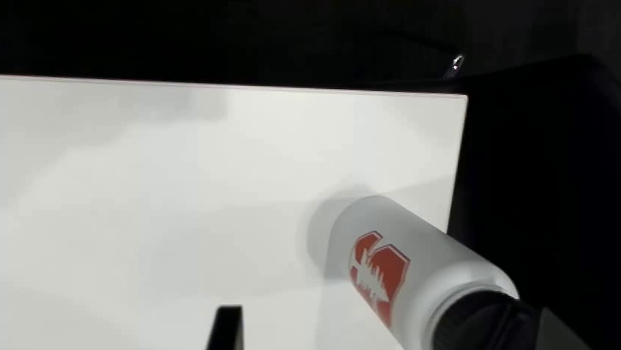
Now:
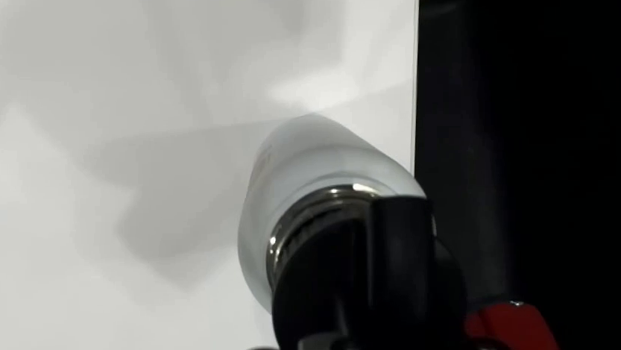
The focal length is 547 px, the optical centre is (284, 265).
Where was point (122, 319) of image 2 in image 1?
hidden
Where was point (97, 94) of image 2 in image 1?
[222, 171]
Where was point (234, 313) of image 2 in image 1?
[301, 339]
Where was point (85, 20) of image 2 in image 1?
[223, 116]
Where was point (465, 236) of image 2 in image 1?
hidden
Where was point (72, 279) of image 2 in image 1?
[178, 312]
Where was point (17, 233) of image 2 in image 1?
[139, 274]
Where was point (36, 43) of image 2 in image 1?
[181, 130]
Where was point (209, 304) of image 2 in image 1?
[282, 332]
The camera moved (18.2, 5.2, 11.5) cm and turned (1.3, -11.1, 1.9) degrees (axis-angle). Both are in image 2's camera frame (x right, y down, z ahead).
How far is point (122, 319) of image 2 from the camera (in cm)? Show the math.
Same point in image 1: hidden, so can't triangulate
Depth: about 47.7 cm
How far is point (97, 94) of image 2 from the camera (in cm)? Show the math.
Same point in image 1: (222, 171)
Lens distortion: small
With the camera's turn undone = (222, 171) rotated by (-1.3, 11.1, -1.9) degrees = (325, 184)
Parallax in x = 325 - 97 = 228 px
Pixels from centre = 325 - 284 = 41 px
Depth = (focal length * move right - pixels from centre * move ahead) / parallax = (547 * 18.2 - 41 * 11.5) / 228 = (9955.4 - 471.5) / 228 = 9483.9 / 228 = 41.6 cm
